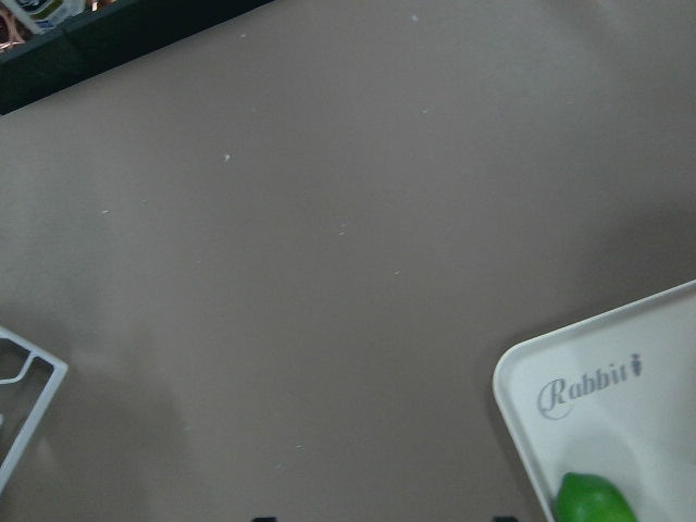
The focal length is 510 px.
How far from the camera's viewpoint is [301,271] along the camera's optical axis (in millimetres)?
426

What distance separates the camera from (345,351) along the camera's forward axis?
410mm

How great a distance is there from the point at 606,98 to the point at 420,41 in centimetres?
17.0

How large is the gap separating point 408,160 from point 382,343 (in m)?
0.16

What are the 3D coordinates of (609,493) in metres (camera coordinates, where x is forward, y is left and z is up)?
(0.336, -0.174, -0.153)

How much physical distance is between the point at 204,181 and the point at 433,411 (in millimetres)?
276

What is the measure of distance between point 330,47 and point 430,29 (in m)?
0.09

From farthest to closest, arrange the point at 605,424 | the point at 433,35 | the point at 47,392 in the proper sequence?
1. the point at 433,35
2. the point at 47,392
3. the point at 605,424

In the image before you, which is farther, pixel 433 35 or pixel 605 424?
pixel 433 35

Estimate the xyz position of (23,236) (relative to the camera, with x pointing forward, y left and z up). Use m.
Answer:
(0.454, 0.293, 0.025)

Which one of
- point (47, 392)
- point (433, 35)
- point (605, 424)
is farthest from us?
point (433, 35)

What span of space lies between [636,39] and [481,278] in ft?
0.85

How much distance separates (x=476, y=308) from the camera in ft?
1.34

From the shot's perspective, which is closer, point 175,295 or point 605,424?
point 605,424

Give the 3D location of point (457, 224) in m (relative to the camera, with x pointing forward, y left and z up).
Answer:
(0.424, -0.091, 0.033)

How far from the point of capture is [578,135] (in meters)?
0.43

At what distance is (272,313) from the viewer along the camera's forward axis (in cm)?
42.1

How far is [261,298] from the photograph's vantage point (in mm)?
424

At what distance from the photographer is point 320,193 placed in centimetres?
43.9

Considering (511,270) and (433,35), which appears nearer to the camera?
(511,270)

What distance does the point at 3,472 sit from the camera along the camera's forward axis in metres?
0.41

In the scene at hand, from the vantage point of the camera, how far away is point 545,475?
14.84 inches

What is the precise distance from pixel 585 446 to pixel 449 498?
10.9cm
